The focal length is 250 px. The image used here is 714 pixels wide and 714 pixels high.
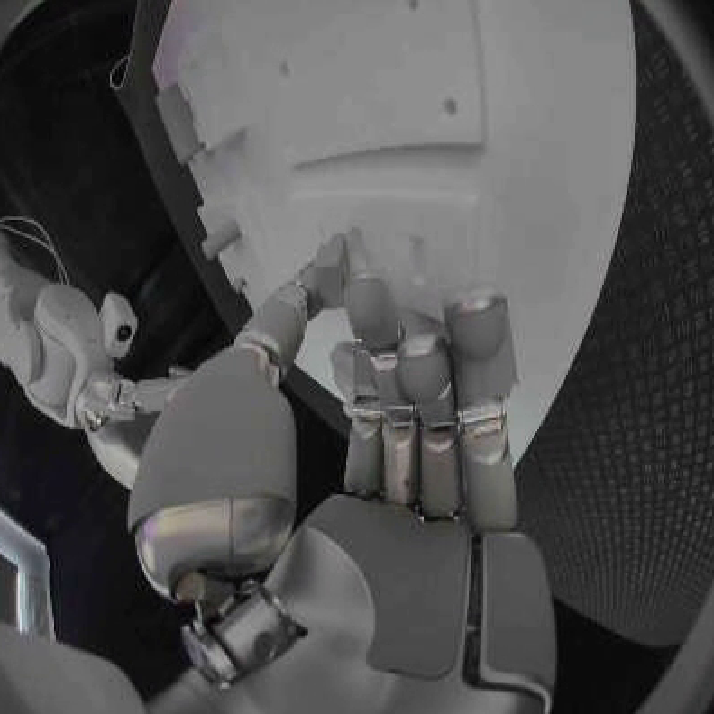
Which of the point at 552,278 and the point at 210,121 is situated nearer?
the point at 552,278

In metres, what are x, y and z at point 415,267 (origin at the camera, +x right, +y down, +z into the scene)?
(0.027, -0.033, 0.110)

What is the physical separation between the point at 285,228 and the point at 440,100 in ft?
0.420

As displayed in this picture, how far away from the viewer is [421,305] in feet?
0.393

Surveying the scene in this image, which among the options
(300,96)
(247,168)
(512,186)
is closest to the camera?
(512,186)

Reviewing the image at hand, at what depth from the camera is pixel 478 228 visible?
91mm

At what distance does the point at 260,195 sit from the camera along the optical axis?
0.163m

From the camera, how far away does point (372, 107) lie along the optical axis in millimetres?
77

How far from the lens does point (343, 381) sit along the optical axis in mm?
208

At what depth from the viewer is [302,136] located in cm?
10.6

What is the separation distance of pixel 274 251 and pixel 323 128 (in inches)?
4.19

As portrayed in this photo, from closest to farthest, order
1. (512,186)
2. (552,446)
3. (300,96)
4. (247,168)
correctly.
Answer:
(512,186) → (300,96) → (552,446) → (247,168)

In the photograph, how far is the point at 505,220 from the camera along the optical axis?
80 mm

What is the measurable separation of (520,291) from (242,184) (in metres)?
0.203

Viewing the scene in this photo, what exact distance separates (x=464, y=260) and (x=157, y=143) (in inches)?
17.33

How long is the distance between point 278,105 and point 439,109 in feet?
0.296

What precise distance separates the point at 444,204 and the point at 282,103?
9.6cm

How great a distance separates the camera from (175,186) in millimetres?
285

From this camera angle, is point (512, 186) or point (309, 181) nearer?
point (512, 186)

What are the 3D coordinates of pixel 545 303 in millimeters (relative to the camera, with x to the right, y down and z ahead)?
(79, -18, 86)

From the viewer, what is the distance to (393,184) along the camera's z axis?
0.100 metres

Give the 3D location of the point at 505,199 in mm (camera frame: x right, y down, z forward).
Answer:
(56, -47, 76)

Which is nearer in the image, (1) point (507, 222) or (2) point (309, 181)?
(1) point (507, 222)
